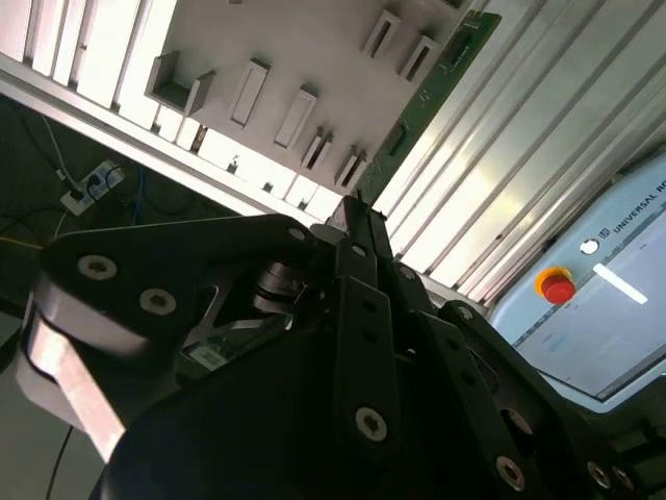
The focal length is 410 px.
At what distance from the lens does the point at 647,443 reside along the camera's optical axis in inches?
74.17

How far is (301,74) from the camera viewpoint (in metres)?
0.35

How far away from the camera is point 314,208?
43.1 centimetres

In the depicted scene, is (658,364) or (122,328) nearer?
(122,328)

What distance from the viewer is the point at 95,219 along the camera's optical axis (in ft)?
4.47

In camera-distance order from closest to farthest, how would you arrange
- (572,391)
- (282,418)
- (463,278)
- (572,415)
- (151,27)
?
1. (282,418)
2. (572,415)
3. (151,27)
4. (463,278)
5. (572,391)

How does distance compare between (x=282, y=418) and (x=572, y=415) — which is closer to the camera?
(x=282, y=418)

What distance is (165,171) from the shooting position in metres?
0.41

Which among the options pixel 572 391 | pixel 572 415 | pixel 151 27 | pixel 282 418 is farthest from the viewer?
pixel 572 391

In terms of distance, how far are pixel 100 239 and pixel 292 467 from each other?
0.183 ft

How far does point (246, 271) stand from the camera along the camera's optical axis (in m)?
0.11

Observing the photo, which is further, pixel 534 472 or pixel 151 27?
pixel 151 27

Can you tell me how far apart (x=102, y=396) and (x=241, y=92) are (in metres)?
0.33

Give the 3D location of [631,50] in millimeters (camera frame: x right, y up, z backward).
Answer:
(252, 165, -343)

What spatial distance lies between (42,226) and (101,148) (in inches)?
15.76

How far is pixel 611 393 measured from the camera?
0.51 metres

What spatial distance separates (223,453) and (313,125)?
348 mm

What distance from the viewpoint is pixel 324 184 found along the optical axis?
16.03 inches

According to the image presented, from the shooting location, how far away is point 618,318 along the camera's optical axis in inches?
17.59

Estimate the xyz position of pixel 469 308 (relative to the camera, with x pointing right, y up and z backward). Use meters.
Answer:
(0.044, -0.020, -0.130)

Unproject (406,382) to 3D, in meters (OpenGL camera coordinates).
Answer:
(0.016, -0.030, -0.090)

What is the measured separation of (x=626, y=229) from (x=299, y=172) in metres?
0.32
